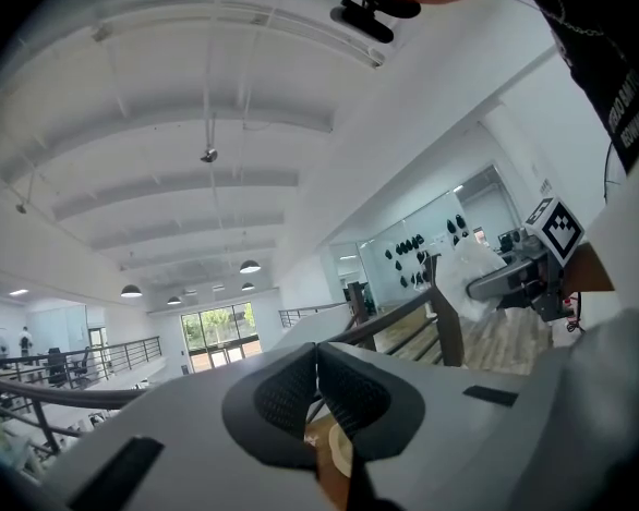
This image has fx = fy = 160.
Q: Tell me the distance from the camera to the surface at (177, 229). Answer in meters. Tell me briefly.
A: Close to 3.27 m.
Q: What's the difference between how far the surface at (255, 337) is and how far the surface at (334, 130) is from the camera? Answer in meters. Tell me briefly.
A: It's 4.35 m deeper.
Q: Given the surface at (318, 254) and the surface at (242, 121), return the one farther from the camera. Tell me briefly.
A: The farther one is the surface at (318, 254).
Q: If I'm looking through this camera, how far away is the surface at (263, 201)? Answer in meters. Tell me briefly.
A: Roughly 3.77 m.
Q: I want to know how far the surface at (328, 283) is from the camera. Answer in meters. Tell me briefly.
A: The surface at (328, 283) sits about 3.57 m away.
